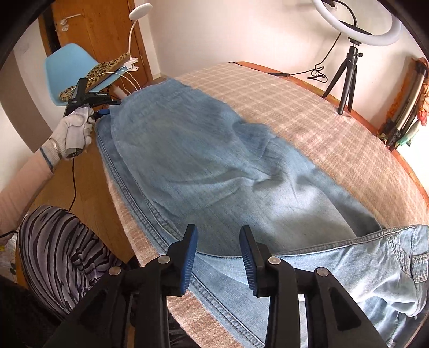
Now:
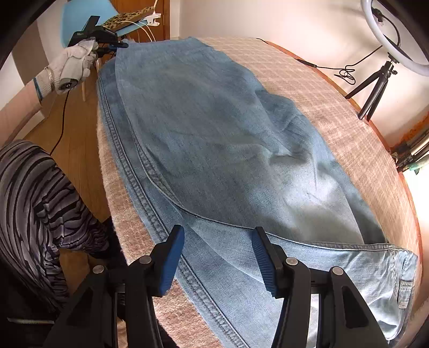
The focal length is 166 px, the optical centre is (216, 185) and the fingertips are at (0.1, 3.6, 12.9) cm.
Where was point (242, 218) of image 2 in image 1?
[236, 240]
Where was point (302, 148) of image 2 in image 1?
[278, 169]
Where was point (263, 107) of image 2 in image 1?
[241, 140]
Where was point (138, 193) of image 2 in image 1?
[154, 235]
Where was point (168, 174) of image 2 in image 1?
[174, 217]
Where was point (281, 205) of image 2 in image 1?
[267, 223]
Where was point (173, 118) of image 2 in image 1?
[169, 168]
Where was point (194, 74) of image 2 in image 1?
[178, 120]
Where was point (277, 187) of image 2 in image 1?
[261, 209]
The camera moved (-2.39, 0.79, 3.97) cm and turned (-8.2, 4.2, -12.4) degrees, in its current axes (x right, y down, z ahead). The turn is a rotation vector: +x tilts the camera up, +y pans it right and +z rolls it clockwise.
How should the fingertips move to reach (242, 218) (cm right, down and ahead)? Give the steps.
Match in image 1: (236, 240)
Lens distortion: small
Without the rotation = (236, 240) rotated by (8.2, -4.2, 12.4) degrees = (214, 216)
Shift in x = 214 - 242 = -28 px
Pixels from centre = 214 - 216 = -2 px
Depth = (focal length * move right - pixels from centre * move ahead) / shift = (166 * (-2.39) - (-2) * 3.97) / (-28) = (-396.74 - (-7.94)) / (-28) = -388.8 / (-28) = 13.9 cm
Right of the camera = (x - centre x) * depth / focal length = (242 - 216) * 13.9 / 166 = 2.2 cm
Down from the camera = (y - centre y) * depth / focal length = (218 - 185) * 13.9 / 166 = 2.8 cm
Offset = (right, down, depth) - fingertips = (2.2, 2.8, 13.9) - (0.1, 3.6, 12.9) = (2.1, -0.8, 1.0) cm
Would the fingertips close on that exact spot? maybe
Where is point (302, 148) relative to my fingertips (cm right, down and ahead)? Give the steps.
Match in image 1: (278, 169)
Lens distortion: too large to triangulate
Estimated depth ~ 16.7 cm
Right of the camera ~ 9.8 cm
Down from the camera ~ -4.2 cm
Offset = (right, down, depth) - fingertips = (9.8, -4.2, 16.7) - (0.1, 3.6, 12.9) = (9.7, -7.8, 3.8) cm
Would the fingertips close on that exact spot? no
